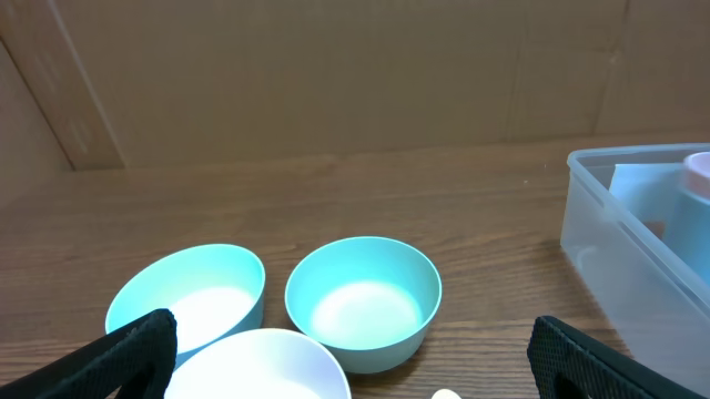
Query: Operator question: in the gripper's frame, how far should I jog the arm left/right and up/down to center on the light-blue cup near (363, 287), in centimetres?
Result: right: 0.6 centimeters, down: 14.6 centimeters
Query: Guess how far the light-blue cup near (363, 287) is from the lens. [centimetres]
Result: about 33.2 centimeters
